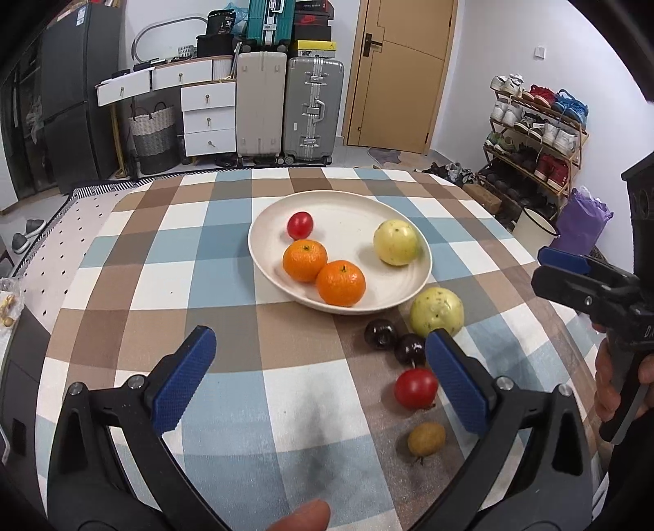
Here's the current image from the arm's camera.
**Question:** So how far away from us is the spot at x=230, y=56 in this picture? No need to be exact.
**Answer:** 111 centimetres

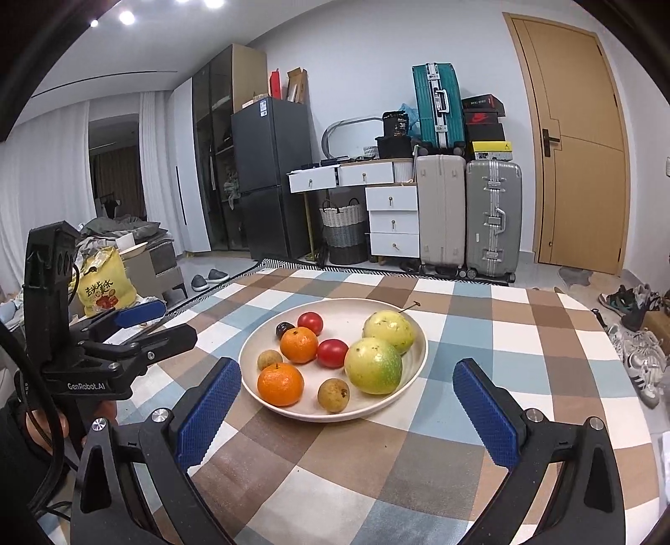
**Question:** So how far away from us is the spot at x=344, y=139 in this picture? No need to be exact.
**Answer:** 200 centimetres

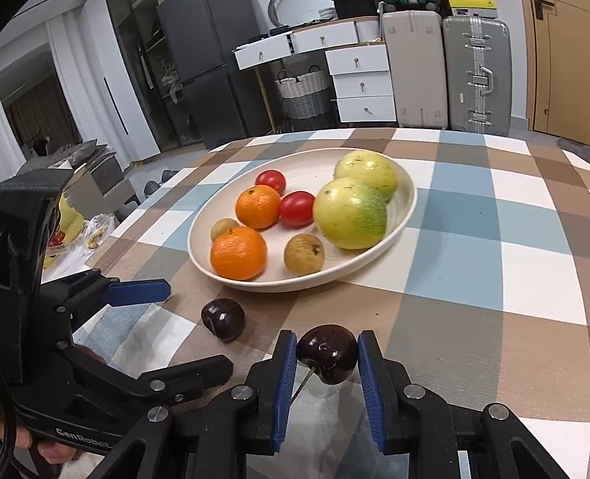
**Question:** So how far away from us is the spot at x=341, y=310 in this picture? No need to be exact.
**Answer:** 17 centimetres

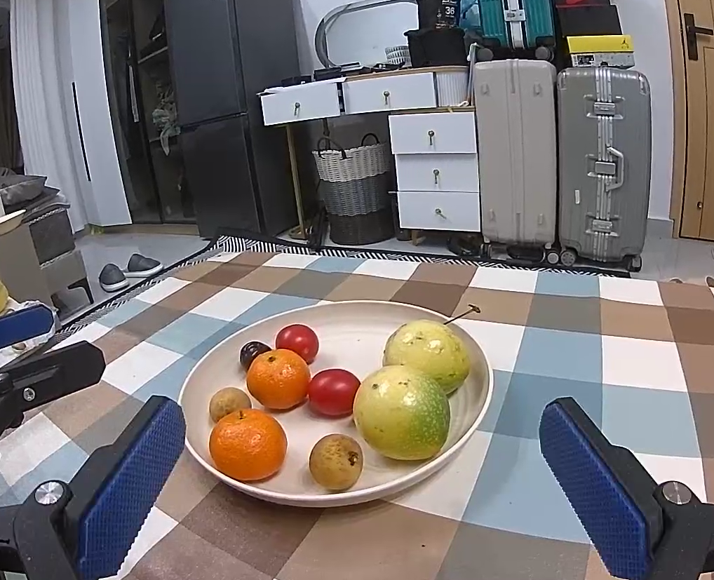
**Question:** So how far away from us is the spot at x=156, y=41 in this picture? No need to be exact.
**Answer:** 215 centimetres

